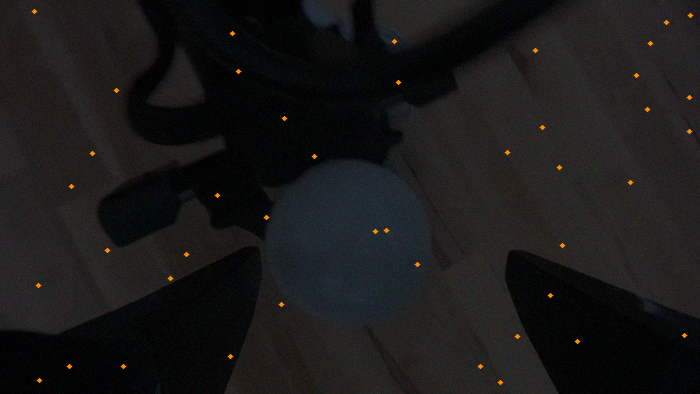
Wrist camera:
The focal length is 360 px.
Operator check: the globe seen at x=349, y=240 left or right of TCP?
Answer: Left.
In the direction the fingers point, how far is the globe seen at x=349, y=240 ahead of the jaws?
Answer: 7 millimeters.
